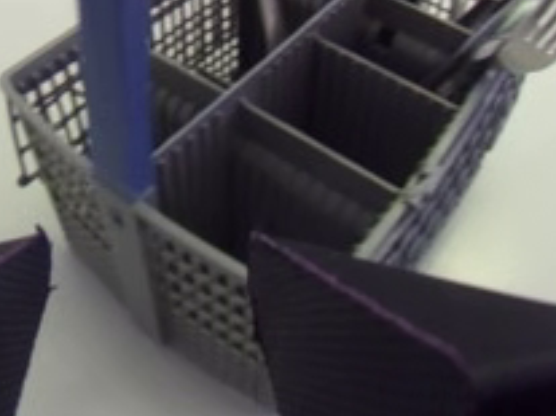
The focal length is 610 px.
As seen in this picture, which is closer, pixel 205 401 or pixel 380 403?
pixel 380 403

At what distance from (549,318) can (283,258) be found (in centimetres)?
4.8

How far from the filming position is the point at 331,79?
0.884ft

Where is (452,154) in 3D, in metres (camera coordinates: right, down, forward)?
(0.066, -0.018, 0.222)

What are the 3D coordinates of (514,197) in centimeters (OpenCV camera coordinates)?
(14.2, -0.1, 34.6)

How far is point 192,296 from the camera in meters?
0.217

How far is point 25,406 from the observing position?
25.5cm

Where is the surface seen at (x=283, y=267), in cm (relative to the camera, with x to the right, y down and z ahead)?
(0.1, 0.9, 9.7)

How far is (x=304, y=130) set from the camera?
11.21 inches

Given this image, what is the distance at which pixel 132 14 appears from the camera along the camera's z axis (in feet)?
0.466

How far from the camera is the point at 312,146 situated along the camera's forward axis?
22.7 cm

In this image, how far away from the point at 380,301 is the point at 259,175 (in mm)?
181

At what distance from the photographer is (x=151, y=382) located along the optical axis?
26.9cm

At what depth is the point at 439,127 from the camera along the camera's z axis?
0.820 feet

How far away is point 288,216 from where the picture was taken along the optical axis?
253 millimetres

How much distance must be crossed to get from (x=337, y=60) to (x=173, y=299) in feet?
0.404

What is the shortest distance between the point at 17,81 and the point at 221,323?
0.124 m

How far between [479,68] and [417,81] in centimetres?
3.8

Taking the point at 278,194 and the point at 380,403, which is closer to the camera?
the point at 380,403

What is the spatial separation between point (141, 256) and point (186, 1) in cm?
13.3
